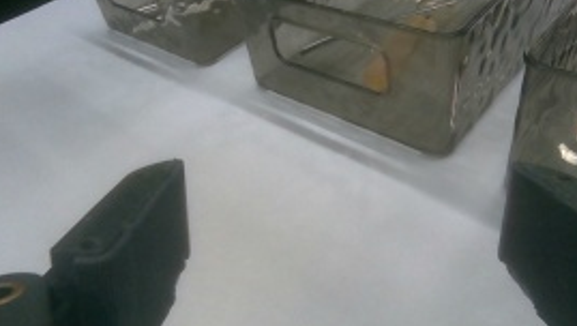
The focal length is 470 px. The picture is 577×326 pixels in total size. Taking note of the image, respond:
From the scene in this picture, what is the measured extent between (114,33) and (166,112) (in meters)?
0.155

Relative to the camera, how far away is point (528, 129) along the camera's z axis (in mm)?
198

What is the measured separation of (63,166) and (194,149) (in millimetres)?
87

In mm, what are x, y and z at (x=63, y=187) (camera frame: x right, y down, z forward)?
(-137, 15, 288)

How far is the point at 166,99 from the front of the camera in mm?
342

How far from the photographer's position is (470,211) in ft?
0.740

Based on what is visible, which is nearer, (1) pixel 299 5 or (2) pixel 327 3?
(1) pixel 299 5

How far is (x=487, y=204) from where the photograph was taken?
0.744 feet

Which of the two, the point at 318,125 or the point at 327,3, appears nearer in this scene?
the point at 318,125

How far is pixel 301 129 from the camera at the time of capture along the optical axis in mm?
292

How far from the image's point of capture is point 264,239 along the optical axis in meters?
0.234

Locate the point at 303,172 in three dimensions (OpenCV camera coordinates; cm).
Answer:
(0.9, 0.5, 26.4)

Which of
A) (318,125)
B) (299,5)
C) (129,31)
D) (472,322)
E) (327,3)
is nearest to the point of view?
(472,322)

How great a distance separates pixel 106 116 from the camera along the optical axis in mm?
337

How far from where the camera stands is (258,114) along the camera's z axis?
0.310 meters

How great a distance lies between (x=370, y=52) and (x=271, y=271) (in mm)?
141

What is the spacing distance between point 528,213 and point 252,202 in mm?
179

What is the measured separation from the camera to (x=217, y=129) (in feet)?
1.002

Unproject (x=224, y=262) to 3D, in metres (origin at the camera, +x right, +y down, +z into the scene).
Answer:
(-0.031, 0.048, 0.228)

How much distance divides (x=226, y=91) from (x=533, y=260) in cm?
27.7

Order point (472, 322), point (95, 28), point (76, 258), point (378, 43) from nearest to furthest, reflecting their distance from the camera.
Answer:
point (76, 258), point (472, 322), point (378, 43), point (95, 28)

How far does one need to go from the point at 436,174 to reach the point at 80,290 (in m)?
0.212

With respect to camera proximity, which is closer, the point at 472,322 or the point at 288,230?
the point at 472,322
